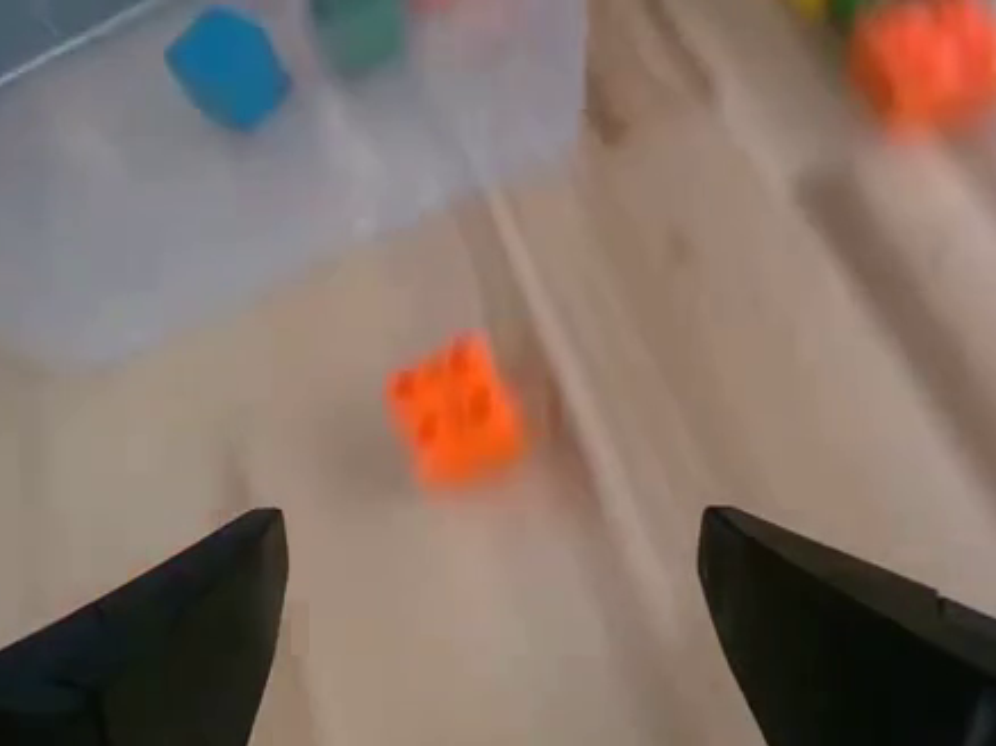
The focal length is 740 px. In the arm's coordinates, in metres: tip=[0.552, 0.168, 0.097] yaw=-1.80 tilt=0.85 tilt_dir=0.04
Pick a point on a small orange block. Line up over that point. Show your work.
Small orange block: at (458, 410)
Spot straight below the gripper: (582, 636)
Gap right in the image ≈ -0.027 m
Gap up in the image ≈ 0.059 m
Image right, in the arm's axes = (cos(yaw), sin(yaw)) = (cos(-1.80), sin(-1.80)) = (-0.227, -0.974)
Image up, in the arm's axes = (-sin(yaw), cos(yaw)) = (0.974, -0.227)
Move = gap right × image right + gap up × image up = -0.027 × (-0.227, -0.974) + 0.059 × (0.974, -0.227) = (0.064, 0.013) m
Target = tip + move = (0.552, 0.168) + (0.064, 0.013) = (0.616, 0.181) m
Length of the move = √(0.064² + 0.013²) = 0.065 m
Lined up before moving (within 0.02 m)? 0.065 ≥ 0.02, so no
